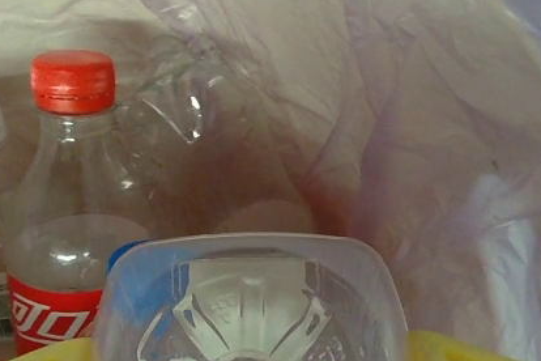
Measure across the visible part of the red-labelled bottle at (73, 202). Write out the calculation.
Actual span ≈ 5.2 cm
Endpoints: (13, 202), (147, 202)
Span in pixels = 147 - 13 = 134 px
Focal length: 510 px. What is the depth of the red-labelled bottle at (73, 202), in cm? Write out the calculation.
Distance from the camera = focal length * actual span / span in pixels = 510 * 5.2 / 134 = 19.8 cm
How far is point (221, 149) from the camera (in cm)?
22.8
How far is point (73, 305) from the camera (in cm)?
18.8
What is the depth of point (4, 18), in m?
0.203
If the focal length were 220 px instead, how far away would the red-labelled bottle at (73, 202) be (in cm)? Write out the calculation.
Distance from the camera = focal length * actual span / span in pixels = 220 * 5.2 / 134 = 8.5 cm
